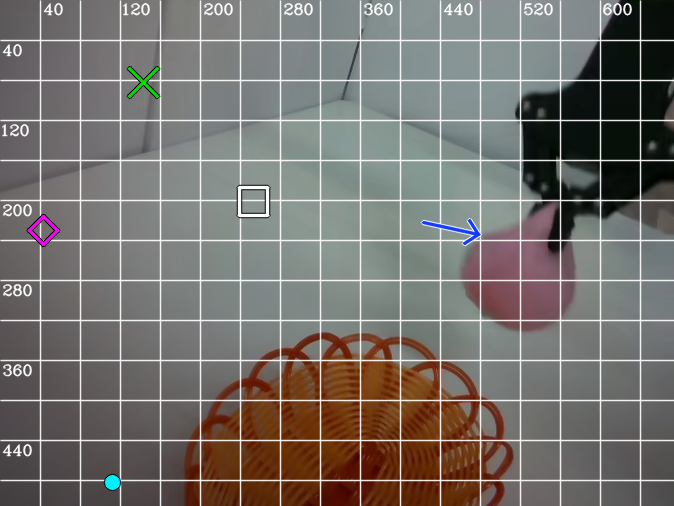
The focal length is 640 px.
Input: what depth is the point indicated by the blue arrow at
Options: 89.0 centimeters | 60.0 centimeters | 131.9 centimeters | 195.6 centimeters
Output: 60.0 centimeters
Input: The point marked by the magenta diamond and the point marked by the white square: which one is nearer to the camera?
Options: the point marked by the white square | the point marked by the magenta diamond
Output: the point marked by the magenta diamond
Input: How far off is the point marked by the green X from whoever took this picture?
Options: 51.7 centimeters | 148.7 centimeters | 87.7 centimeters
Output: 51.7 centimeters
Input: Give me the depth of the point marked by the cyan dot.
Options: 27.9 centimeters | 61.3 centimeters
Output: 27.9 centimeters
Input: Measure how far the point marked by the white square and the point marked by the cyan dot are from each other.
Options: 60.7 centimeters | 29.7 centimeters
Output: 29.7 centimeters
